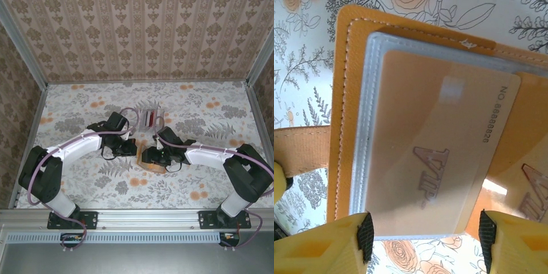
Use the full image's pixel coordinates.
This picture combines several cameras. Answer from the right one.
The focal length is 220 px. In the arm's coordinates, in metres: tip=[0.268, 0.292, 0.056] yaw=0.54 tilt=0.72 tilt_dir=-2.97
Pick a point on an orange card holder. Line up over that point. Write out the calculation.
Orange card holder: pixel (346, 85)
Where the gripper would land: (450, 205)
Error right in the image ≈ -0.018 m
Error up in the image ≈ 0.056 m
Image right, in the arm's axes = (cos(yaw), sin(yaw)) = (cos(0.54), sin(0.54)) = (0.858, 0.514)
Image up, in the arm's axes = (-sin(yaw), cos(yaw)) = (-0.514, 0.858)
Move = error right · image right + error up · image up = -0.018 · (0.858, 0.514) + 0.056 · (-0.514, 0.858) = (-0.044, 0.039) m
Target = tip + move = (0.268, 0.292) + (-0.044, 0.039) = (0.224, 0.331) m
Length of the move = √((-0.044)² + 0.039²) = 0.059 m
Lined up before moving (within 0.02 m)? 0.059 ≥ 0.02, so no
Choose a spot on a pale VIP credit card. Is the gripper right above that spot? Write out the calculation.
Pale VIP credit card: pixel (433, 143)
Where the gripper would land: (450, 205)
Error right in the image ≈ 0.000 m
Error up in the image ≈ 0.033 m
Image right, in the arm's axes = (cos(yaw), sin(yaw)) = (cos(0.54), sin(0.54)) = (0.858, 0.514)
Image up, in the arm's axes = (-sin(yaw), cos(yaw)) = (-0.514, 0.858)
Move = error right · image right + error up · image up = 0.000 · (0.858, 0.514) + 0.033 · (-0.514, 0.858) = (-0.017, 0.028) m
Target = tip + move = (0.268, 0.292) + (-0.017, 0.028) = (0.251, 0.320) m
Length of the move = √((-0.017)² + 0.028²) = 0.033 m
Lined up (within 0.02 m)? 0.033 ≥ 0.02, so no
